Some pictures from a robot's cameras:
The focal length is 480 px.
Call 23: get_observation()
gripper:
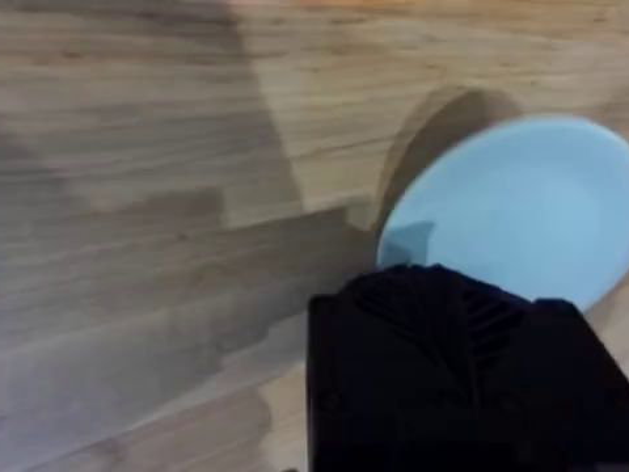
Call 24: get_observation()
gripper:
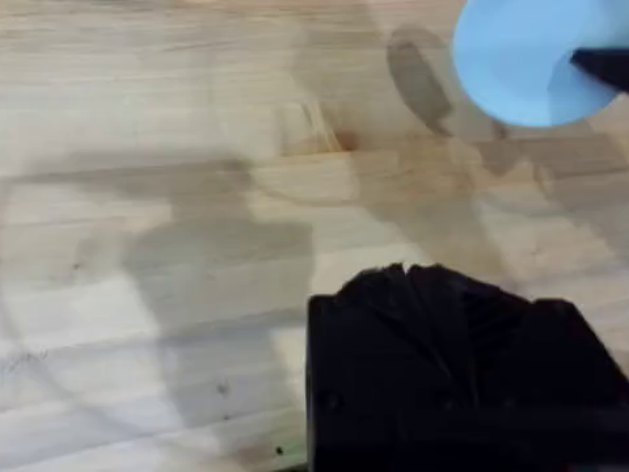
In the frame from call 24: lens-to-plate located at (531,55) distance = 32.7 centimeters
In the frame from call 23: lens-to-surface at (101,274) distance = 13.3 centimeters
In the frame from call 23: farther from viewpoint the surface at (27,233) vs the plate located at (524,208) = the plate located at (524,208)
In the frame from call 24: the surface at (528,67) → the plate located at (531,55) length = 0.8 centimeters
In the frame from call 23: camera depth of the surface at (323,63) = 15.0 centimeters
